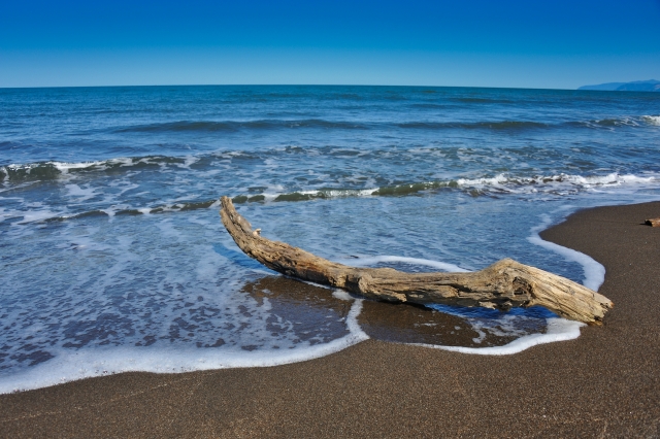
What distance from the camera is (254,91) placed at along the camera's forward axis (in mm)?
72000

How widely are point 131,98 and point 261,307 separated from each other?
50.1 meters

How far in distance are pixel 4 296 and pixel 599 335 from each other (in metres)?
6.17

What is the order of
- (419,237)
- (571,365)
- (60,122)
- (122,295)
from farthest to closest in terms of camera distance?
(60,122) → (419,237) → (122,295) → (571,365)

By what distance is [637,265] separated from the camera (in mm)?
5730

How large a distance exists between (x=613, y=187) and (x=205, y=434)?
11975 millimetres

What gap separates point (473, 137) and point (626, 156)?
6359 millimetres

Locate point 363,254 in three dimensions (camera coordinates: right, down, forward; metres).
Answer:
(0.47, 0.49, 6.38)

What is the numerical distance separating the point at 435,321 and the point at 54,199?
9.18 m

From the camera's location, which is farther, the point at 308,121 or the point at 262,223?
the point at 308,121

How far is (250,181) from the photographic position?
458 inches

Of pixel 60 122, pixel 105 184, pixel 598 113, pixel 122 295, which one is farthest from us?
pixel 598 113

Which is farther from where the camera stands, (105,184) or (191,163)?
(191,163)

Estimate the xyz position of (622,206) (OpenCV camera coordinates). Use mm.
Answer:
(5933, -262, 9195)

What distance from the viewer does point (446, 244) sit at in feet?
22.0

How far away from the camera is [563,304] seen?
4.04 metres

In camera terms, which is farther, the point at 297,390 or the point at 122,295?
the point at 122,295

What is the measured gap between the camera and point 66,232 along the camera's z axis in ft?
25.1

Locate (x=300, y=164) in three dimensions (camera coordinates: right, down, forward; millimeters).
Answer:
(-900, -1689, 13875)

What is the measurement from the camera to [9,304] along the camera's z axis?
194 inches

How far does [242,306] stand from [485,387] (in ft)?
8.66

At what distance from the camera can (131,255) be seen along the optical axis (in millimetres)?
6480

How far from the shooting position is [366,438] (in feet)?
9.29
